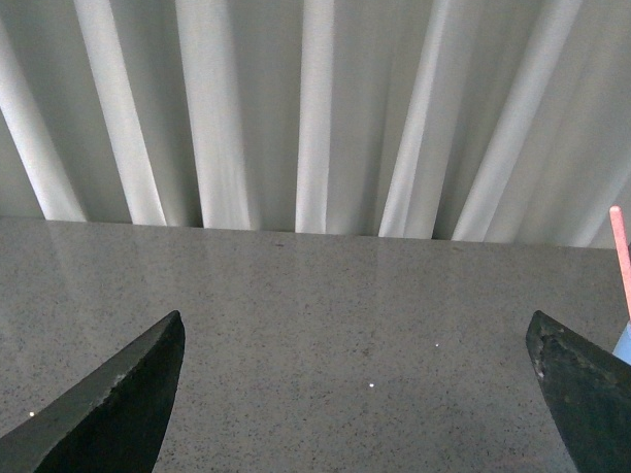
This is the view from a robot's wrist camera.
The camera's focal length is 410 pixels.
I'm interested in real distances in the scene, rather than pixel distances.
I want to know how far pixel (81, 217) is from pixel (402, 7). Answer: 0.60 metres or so.
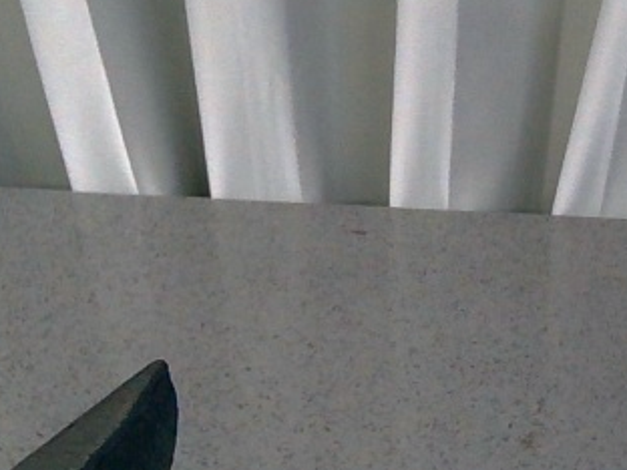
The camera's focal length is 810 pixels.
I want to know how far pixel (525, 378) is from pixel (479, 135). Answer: 0.22 metres or so.
